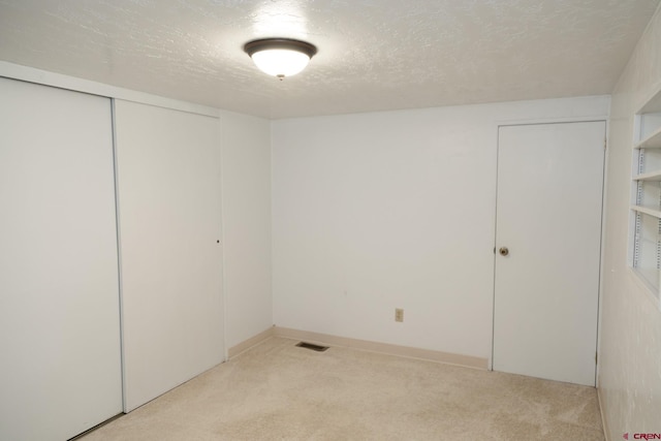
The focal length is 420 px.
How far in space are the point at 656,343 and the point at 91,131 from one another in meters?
3.11

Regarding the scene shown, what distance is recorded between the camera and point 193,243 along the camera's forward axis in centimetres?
348

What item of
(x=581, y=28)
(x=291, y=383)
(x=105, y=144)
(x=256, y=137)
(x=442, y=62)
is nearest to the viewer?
(x=581, y=28)

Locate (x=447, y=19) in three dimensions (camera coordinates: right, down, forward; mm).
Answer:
(464, -797, 1664)

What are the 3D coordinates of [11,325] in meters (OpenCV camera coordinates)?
(-1.75, 0.58, 2.31)

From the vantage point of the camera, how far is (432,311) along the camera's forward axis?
12.4 feet

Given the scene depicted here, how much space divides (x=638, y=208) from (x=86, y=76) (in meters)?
3.01

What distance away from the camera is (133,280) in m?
2.98

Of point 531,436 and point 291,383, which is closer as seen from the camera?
point 531,436

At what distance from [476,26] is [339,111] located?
2171 millimetres

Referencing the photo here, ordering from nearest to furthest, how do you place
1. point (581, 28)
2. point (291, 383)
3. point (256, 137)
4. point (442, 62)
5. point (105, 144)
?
point (581, 28) → point (442, 62) → point (105, 144) → point (291, 383) → point (256, 137)

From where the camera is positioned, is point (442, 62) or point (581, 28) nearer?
point (581, 28)

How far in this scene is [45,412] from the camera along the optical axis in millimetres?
2477

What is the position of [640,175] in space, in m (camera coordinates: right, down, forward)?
(1.28, -0.19, 1.74)

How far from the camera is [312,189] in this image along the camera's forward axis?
4.25 m

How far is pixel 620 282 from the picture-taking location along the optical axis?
2350mm

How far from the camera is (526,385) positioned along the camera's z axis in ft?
10.8

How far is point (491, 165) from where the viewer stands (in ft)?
11.5

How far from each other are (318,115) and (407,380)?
2527 mm

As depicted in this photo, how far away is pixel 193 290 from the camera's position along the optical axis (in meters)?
3.49

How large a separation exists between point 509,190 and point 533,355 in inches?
54.0

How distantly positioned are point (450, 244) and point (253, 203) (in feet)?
6.29

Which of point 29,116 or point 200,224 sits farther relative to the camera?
point 200,224
